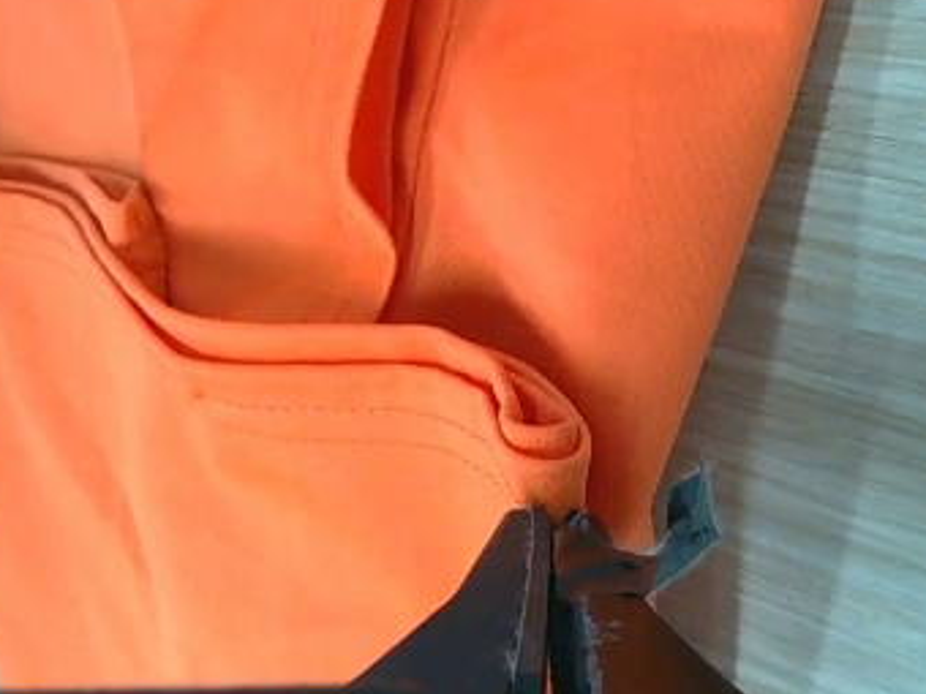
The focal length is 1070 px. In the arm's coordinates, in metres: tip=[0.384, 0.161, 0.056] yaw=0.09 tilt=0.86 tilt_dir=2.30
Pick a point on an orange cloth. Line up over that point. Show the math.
Orange cloth: at (371, 83)
Going straight down, the gripper lands at: (656, 496)
Offset right in the image ~ -0.056 m
Offset up in the image ~ 0.065 m
Image right, in the arm's axes = (cos(yaw), sin(yaw)) = (cos(0.09), sin(0.09)) = (0.996, 0.090)
Image up, in the arm's axes = (-sin(yaw), cos(yaw)) = (-0.090, 0.996)
Move = offset right * image right + offset up * image up = -0.056 * (0.996, 0.090) + 0.065 * (-0.090, 0.996) = (-0.062, 0.060) m
New position = tip + move = (0.384, 0.161) + (-0.062, 0.060) = (0.322, 0.221) m
Length of the move = sqrt((-0.062)**2 + 0.060**2) = 0.086 m
Lined up to begin with (within 0.02 m)? 0.086 >= 0.02, so no
